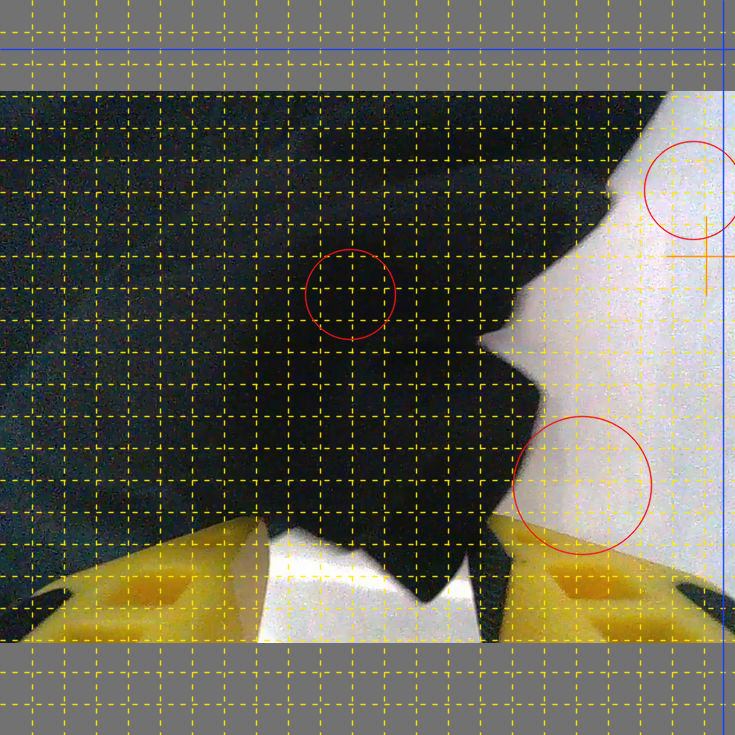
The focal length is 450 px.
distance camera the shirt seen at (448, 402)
About 0.100 m

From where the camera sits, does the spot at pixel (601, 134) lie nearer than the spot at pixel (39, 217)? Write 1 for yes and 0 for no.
1

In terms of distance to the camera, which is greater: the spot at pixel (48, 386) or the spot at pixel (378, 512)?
The spot at pixel (48, 386)

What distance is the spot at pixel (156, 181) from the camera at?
About 0.133 m

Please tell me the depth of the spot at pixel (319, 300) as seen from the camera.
About 0.098 m

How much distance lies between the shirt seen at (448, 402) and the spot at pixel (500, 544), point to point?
About 0.034 m

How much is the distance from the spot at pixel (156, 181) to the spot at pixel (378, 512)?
About 0.114 m

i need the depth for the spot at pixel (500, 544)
About 0.075 m

